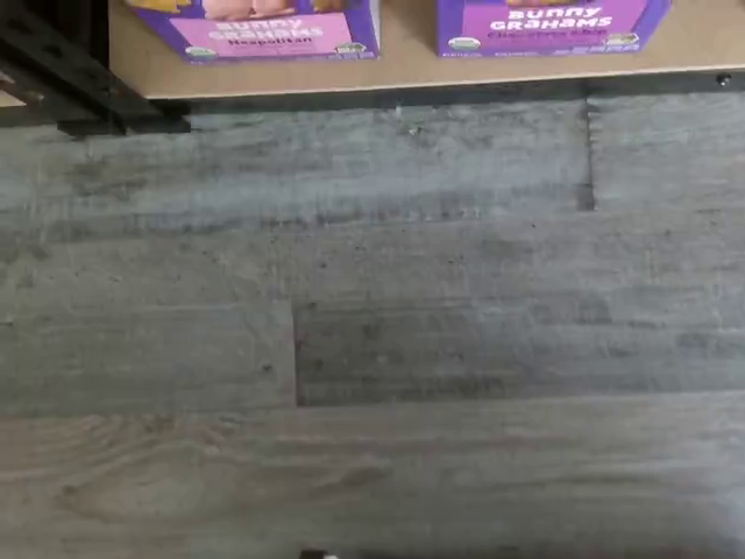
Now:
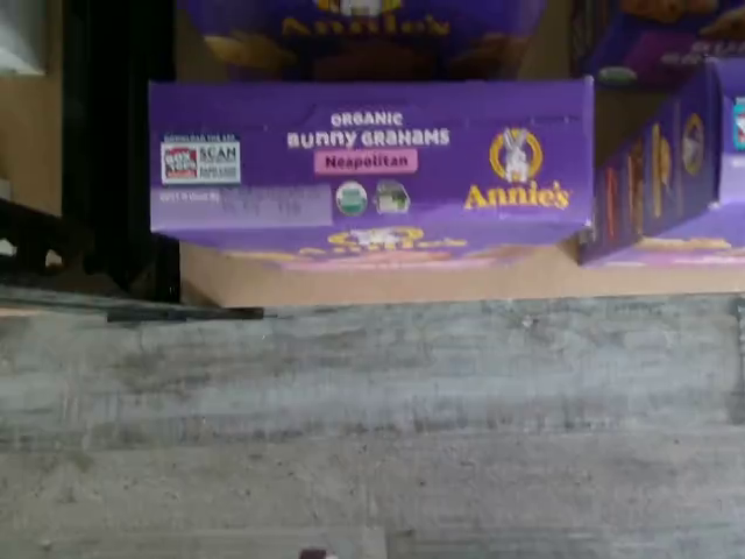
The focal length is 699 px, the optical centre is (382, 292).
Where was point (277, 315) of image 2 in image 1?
[202, 127]
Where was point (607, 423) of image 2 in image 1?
[477, 212]
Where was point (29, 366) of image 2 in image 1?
out of view
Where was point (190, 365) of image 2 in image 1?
[129, 171]
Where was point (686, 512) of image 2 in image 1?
[540, 283]
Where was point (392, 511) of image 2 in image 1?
[299, 289]
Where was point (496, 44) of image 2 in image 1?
out of view
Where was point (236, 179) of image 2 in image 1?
out of view
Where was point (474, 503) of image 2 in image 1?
[366, 280]
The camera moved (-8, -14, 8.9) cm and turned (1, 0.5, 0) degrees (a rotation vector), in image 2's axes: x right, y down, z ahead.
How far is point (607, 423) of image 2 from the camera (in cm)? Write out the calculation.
Same point in image 1: (477, 212)
Lens distortion: small
With the camera's turn undone = (477, 212) rotated by (-1, -0.5, 0) degrees = (471, 224)
Parallax in y = 224 - 423 = -199 px
Pixels from centre = 224 - 292 = -68 px
Depth = (focal length * move down - pixels from centre * move ahead) / parallax = (699 * (-14) - (-68) * 8.9) / (-199) = (-9786 - (-605.2)) / (-199) = -9180.8 / (-199) = 46.1 cm
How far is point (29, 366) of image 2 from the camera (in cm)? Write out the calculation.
Same point in image 1: out of view, so can't triangulate
Estimated depth: about 50.4 cm
